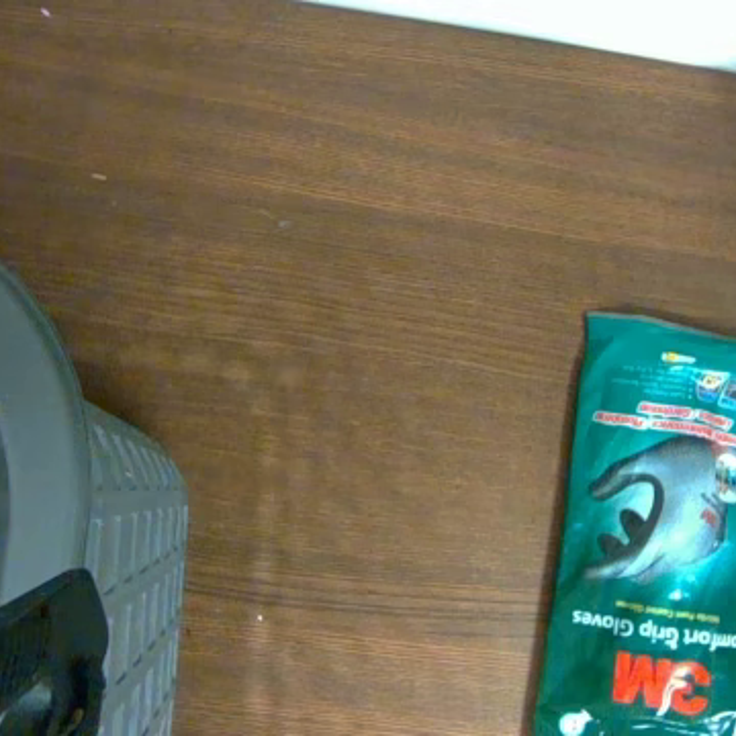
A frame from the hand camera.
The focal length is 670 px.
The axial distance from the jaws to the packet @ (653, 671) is eight inches.
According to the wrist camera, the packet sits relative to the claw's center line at eleven inches down.
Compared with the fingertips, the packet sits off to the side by five inches to the right.
